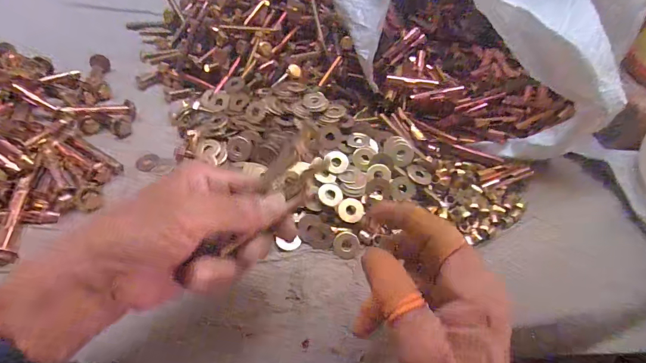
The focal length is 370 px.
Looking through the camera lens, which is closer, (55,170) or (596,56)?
(596,56)

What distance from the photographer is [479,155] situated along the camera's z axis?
0.348 metres

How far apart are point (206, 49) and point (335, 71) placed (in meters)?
0.138

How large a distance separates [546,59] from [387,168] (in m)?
0.151

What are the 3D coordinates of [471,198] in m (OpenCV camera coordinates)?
(0.127, 0.015, 0.317)

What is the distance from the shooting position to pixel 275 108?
33.4 centimetres

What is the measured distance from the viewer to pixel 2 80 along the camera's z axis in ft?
1.184

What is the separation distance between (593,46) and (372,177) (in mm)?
199

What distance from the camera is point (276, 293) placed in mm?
282

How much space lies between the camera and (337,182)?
315 millimetres

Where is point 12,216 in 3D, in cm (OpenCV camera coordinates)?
(-23.4, 2.6, 28.7)

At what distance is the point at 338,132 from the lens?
334 millimetres

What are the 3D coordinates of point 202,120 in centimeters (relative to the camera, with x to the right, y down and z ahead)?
(-11.3, -5.7, 35.6)

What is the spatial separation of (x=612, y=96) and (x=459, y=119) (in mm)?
114

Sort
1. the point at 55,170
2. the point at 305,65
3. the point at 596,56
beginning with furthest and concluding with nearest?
the point at 305,65 → the point at 55,170 → the point at 596,56

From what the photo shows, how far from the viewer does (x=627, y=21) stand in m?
0.327

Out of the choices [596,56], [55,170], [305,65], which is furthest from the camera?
[305,65]

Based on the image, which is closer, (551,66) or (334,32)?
(551,66)

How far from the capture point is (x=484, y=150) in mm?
347

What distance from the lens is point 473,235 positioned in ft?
0.991

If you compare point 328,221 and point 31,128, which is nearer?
point 328,221

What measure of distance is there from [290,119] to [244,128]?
4.1 cm

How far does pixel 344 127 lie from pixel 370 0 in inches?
4.72
